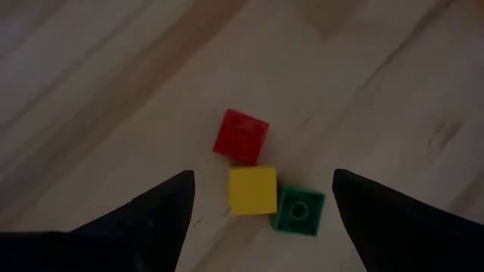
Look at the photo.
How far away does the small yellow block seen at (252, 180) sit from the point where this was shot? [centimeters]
15.9 cm
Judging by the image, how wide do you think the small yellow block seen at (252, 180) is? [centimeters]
3.1 cm
